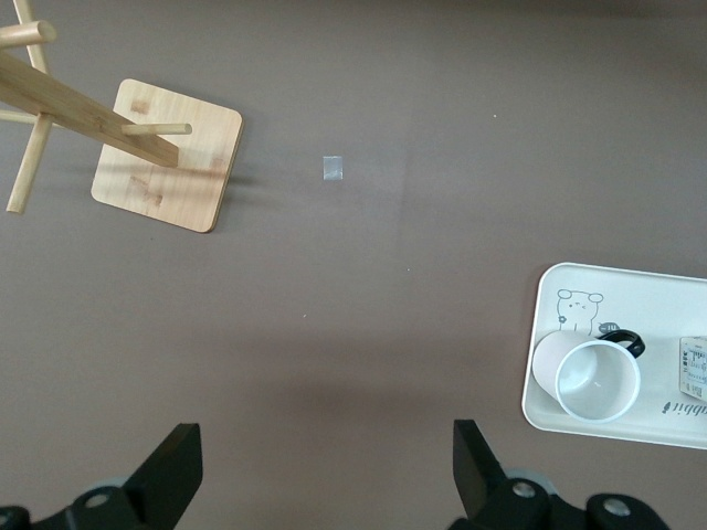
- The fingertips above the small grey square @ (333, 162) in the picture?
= no
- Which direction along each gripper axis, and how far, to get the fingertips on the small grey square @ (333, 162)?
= 2.1 cm left, 16.4 cm up and 39.6 cm forward
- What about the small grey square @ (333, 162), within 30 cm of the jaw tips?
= no
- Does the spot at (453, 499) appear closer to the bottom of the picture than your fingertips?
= yes
